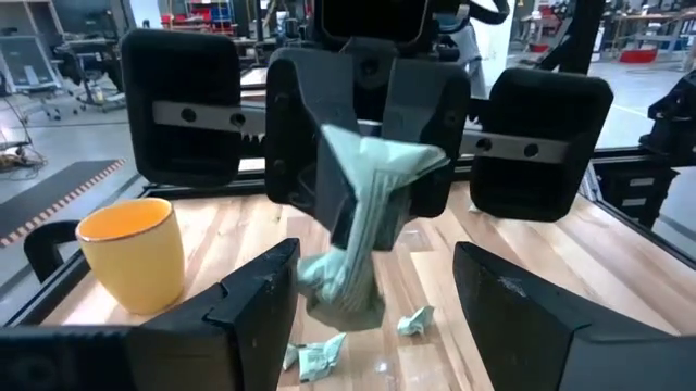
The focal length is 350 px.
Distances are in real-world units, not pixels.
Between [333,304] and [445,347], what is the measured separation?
279 mm

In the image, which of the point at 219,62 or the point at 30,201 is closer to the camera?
the point at 219,62

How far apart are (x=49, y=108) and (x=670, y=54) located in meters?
7.833

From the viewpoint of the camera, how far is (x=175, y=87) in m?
0.135

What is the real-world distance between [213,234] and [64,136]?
4.915m

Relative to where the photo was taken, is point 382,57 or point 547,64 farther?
point 547,64

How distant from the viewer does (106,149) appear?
369.2cm

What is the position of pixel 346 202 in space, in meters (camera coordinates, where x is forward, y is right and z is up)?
(0.077, -0.001, -0.001)

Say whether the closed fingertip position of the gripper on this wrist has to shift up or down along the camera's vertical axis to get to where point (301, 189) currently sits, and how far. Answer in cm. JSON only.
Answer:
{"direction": "up", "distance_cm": 2.3}

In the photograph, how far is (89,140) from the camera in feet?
13.078

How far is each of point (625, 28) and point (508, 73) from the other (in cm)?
572.6

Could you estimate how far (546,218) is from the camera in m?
0.153

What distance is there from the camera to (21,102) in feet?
14.160

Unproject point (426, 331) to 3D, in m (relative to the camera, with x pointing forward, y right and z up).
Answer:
(0.339, 0.073, -0.128)

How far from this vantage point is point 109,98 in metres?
4.730

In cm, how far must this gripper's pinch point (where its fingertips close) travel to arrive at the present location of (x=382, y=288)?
30.1

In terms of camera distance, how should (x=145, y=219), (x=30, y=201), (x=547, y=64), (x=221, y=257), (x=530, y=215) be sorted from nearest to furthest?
(x=530, y=215)
(x=145, y=219)
(x=221, y=257)
(x=547, y=64)
(x=30, y=201)

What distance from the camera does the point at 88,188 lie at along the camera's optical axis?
9.382 feet

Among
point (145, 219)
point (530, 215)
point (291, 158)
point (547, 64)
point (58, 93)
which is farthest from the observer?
point (58, 93)

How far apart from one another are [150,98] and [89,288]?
1.289 ft

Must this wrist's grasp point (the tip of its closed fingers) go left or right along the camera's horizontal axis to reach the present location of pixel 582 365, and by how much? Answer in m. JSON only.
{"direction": "right", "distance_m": 0.029}

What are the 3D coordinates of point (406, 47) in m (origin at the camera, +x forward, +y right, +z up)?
(0.151, 0.024, 0.066)

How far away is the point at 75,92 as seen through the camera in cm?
463.5

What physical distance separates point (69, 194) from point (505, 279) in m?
3.518

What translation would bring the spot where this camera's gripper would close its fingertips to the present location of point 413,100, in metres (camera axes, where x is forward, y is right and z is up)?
(0.008, 0.011, 0.052)

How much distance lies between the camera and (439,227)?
50.7cm

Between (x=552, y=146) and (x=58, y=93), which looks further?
(x=58, y=93)
